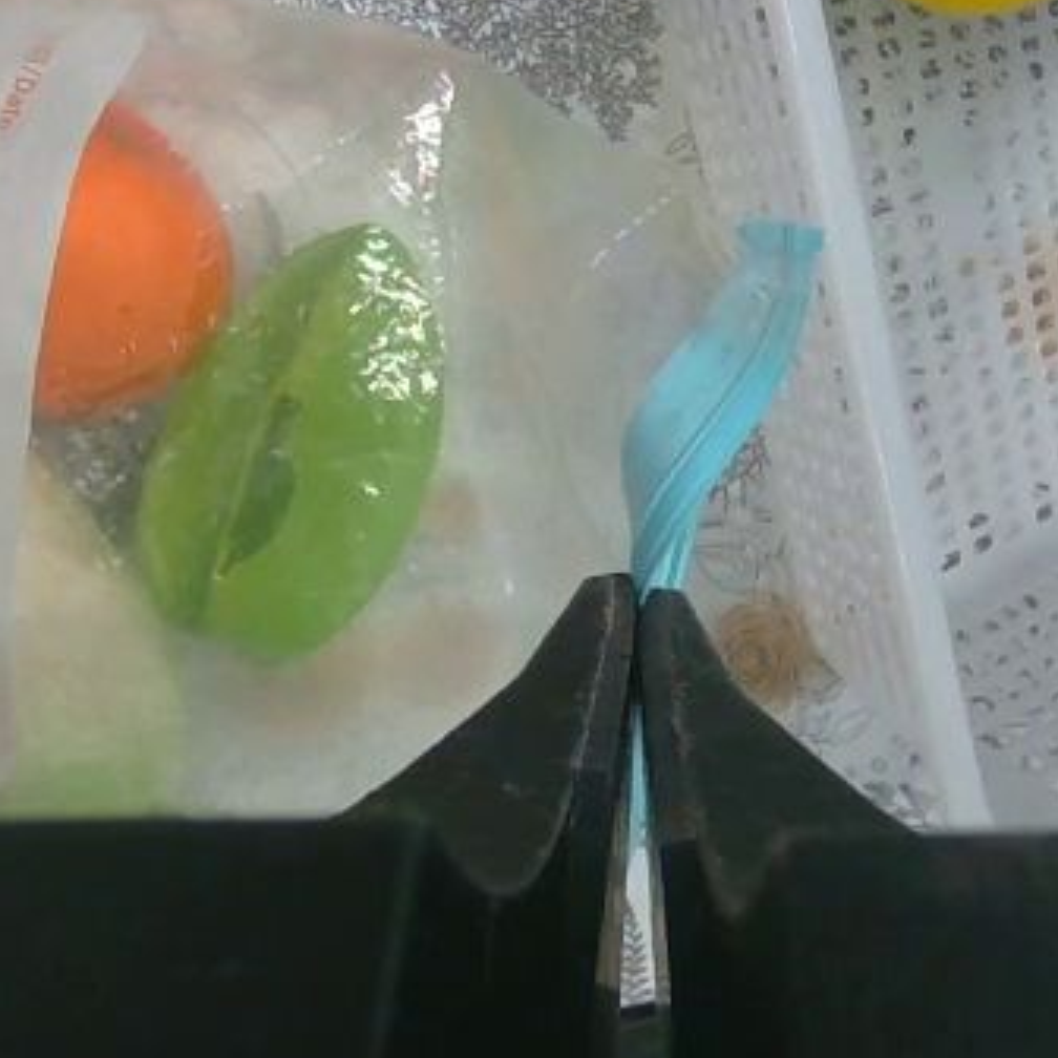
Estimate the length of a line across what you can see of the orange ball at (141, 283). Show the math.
Real size ≈ 5.8 cm
Edges: (120, 408), (167, 141)
Size in pixels = √((167 - 120)² + (408 - 141)²) = 271 px
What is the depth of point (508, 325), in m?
0.34
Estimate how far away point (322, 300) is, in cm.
26.5
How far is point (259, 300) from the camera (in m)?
0.27
